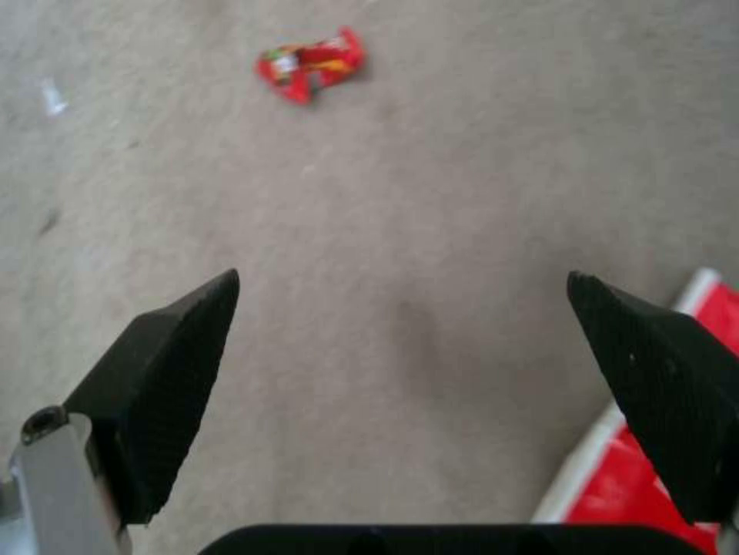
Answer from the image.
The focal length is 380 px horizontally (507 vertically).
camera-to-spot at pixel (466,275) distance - 7.2 inches
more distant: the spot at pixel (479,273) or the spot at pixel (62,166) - The spot at pixel (62,166)
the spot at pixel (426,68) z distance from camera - 7.9 inches
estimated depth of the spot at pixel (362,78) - 8.1 inches
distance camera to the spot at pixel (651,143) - 7.1 inches
